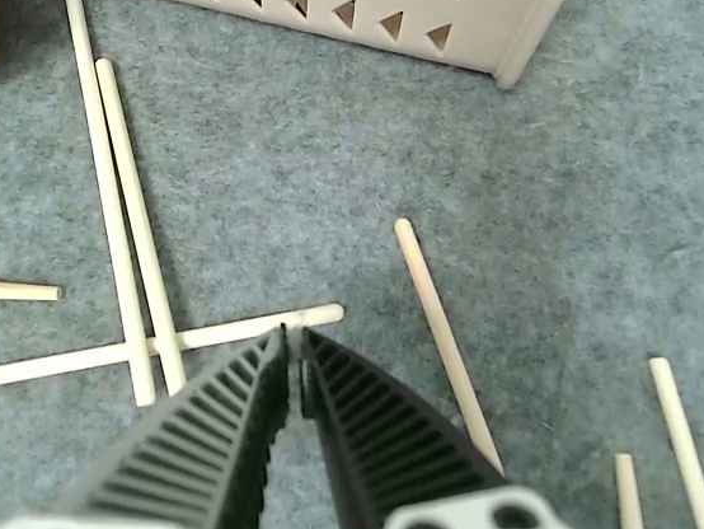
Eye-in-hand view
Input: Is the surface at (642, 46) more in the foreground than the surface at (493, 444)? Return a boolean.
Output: False
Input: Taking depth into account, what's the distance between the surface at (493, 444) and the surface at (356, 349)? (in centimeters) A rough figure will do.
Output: Around 5 cm, point to point.
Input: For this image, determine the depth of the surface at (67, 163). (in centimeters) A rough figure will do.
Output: That's 19 cm.
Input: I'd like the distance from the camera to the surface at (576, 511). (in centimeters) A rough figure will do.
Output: About 17 cm from the camera.
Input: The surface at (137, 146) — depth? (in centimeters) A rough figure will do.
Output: The depth is 20 cm.
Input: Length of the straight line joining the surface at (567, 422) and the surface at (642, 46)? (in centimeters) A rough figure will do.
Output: ~14 cm
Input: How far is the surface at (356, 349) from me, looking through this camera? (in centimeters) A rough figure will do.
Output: The camera is 18 cm from the surface at (356, 349).
